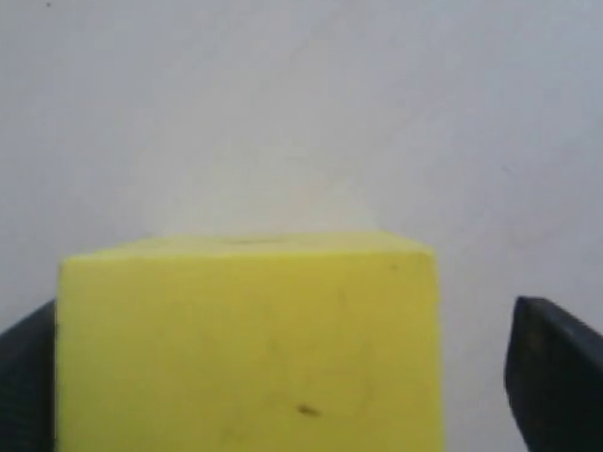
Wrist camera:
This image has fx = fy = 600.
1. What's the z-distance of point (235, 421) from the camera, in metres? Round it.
Looks like 0.09 metres.
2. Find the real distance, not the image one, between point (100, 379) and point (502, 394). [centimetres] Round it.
11 centimetres
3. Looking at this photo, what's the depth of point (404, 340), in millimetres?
Looks like 94 millimetres.
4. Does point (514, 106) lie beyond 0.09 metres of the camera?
yes
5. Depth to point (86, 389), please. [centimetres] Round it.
Approximately 9 centimetres.
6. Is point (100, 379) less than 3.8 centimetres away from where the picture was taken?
no
